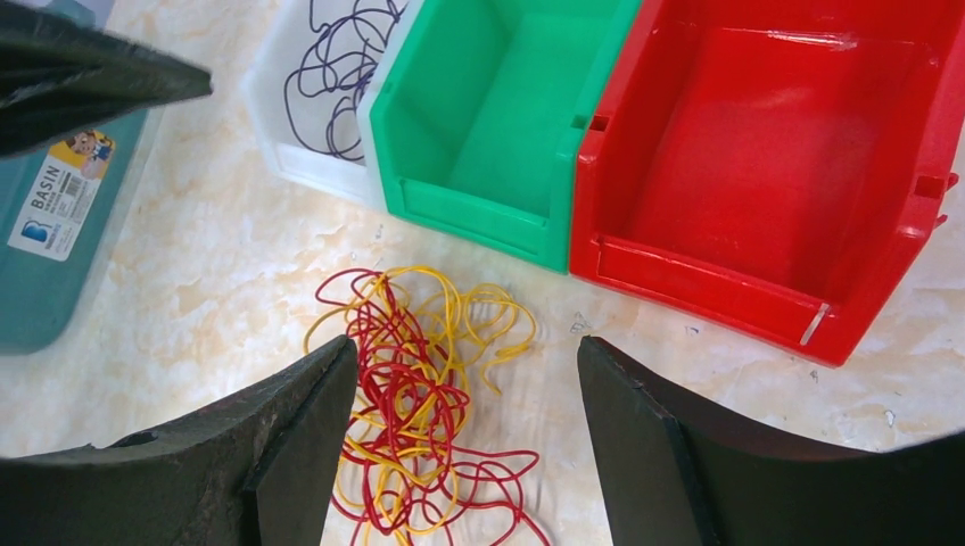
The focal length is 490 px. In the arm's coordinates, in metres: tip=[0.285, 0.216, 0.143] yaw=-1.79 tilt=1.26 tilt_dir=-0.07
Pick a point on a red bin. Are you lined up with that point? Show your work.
Red bin: pixel (785, 171)
Going straight down, the gripper lands at: (574, 393)
Gap right in the image ≈ 0.117 m
Gap up in the image ≈ 0.102 m
Image right, in the arm's axes = (cos(yaw), sin(yaw)) = (cos(-1.79), sin(-1.79)) = (-0.217, -0.976)
Image up, in the arm's axes = (-sin(yaw), cos(yaw)) = (0.976, -0.217)
Move = gap right · image right + gap up · image up = 0.117 · (-0.217, -0.976) + 0.102 · (0.976, -0.217) = (0.074, -0.136) m
Goal = tip + move = (0.285, 0.216) + (0.074, -0.136) = (0.359, 0.080) m
Distance to move = √(0.074² + (-0.136)²) = 0.155 m
Lined up (within 0.02 m)? 0.155 ≥ 0.02, so no
